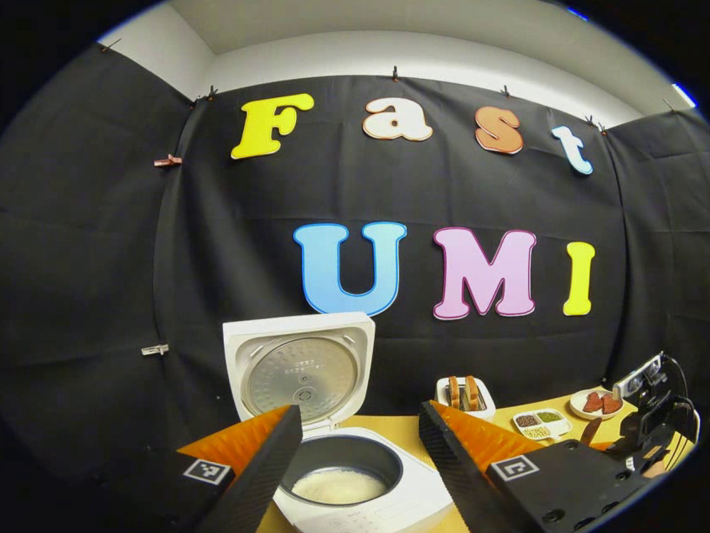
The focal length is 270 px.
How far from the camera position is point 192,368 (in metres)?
0.728

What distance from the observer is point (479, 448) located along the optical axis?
0.077 meters

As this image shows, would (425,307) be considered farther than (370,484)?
Yes

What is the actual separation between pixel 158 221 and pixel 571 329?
1.511 meters

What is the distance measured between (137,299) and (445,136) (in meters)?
1.172

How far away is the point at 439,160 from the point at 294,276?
24.40 inches

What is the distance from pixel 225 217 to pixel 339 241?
0.389 metres

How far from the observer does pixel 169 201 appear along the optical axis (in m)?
0.763

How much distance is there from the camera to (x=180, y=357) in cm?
71.9

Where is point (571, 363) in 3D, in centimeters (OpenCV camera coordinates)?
(79.9, 38.2, 68.4)

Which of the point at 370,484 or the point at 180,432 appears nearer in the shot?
the point at 370,484

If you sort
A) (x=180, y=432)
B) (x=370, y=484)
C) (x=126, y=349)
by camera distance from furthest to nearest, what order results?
(x=180, y=432) > (x=126, y=349) > (x=370, y=484)

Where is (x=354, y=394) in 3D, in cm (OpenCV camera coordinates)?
(-0.1, 26.4, 43.7)

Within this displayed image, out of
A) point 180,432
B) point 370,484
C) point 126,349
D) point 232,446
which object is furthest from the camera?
point 180,432

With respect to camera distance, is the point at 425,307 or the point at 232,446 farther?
the point at 425,307

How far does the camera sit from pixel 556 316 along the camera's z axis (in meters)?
0.706

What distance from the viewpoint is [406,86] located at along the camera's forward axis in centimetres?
81.8

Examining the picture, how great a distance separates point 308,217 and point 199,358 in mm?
637

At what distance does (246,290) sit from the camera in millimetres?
766

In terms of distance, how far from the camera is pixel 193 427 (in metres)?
0.676

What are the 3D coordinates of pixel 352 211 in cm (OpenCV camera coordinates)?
(-0.7, -18.4, 78.1)

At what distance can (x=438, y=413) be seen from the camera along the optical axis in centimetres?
11.9

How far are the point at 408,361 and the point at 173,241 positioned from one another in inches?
34.78
